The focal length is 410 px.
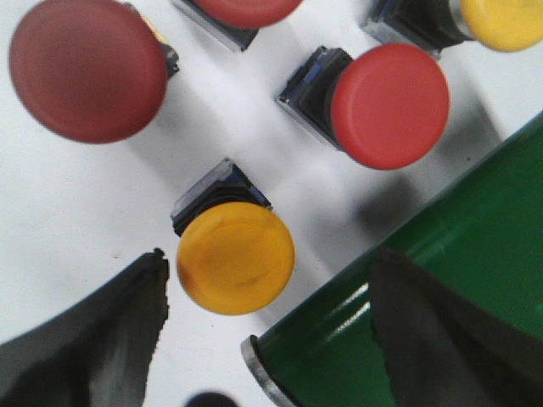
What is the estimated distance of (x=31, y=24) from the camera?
10.2 centimetres

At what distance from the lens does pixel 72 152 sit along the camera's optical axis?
0.181m

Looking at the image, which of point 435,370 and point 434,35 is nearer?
point 435,370

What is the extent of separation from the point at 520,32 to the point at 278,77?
0.096 m

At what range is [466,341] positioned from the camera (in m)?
0.074

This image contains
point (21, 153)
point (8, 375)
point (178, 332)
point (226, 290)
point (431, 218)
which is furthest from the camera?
point (178, 332)

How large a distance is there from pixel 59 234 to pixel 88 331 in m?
0.129

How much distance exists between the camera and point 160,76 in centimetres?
11.2

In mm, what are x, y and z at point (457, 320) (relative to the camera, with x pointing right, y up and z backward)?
(35, -26, -79)

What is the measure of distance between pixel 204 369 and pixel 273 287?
4.36 inches

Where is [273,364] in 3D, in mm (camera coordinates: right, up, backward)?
(1, -64, -149)

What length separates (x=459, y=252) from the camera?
151mm

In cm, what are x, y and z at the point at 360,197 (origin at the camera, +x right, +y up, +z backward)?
(4.5, -0.6, -21.5)

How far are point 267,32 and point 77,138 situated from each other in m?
0.107

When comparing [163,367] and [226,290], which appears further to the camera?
[163,367]

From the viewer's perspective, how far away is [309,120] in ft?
0.555

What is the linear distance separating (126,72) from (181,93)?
7.7 centimetres

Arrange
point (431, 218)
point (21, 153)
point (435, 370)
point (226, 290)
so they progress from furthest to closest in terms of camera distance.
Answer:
point (21, 153) → point (431, 218) → point (226, 290) → point (435, 370)

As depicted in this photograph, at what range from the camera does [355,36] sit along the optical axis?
7.68 inches

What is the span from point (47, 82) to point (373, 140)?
3.58 inches

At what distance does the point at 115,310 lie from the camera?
85 mm

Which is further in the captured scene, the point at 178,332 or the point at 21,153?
the point at 178,332

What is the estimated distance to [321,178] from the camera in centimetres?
20.8
